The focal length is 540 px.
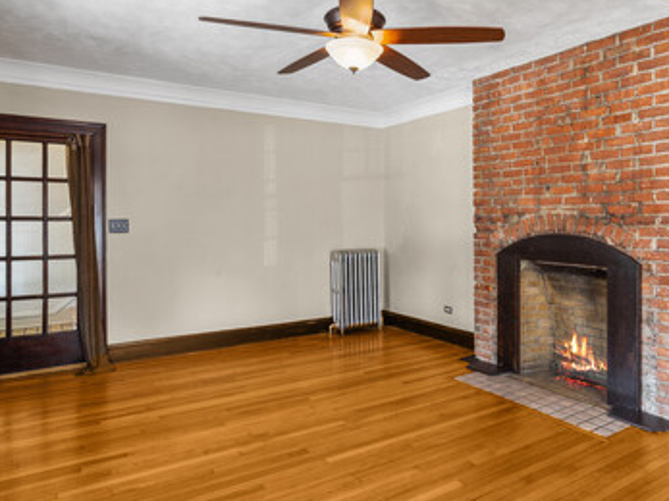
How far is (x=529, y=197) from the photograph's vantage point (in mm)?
4050

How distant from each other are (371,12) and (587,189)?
2077 mm

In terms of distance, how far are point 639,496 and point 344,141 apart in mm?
4557

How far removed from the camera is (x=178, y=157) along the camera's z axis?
5306mm

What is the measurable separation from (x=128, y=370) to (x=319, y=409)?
2.00 m

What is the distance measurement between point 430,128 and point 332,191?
136 cm

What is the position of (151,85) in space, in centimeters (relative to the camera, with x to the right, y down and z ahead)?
(-166, -155, 507)

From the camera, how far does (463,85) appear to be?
481 cm

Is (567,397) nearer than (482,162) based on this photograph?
Yes

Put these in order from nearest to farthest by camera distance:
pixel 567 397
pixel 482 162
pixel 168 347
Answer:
pixel 567 397 < pixel 482 162 < pixel 168 347

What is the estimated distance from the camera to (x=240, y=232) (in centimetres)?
563

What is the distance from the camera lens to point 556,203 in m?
3.81

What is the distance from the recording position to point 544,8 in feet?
9.87

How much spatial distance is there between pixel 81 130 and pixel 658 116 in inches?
181

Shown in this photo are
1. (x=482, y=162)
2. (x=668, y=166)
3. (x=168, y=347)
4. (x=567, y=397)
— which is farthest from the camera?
(x=168, y=347)

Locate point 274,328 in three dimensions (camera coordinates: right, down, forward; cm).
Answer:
(-59, 79, 586)

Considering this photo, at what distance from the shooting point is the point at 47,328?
198 inches

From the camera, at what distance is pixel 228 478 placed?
2.90m

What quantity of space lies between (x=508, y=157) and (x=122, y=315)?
3.69m

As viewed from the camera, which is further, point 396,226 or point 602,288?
point 396,226

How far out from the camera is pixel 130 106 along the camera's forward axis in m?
5.07

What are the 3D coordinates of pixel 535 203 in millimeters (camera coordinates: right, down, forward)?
(1573, -377, 3997)

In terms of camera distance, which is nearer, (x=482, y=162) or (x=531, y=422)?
(x=531, y=422)
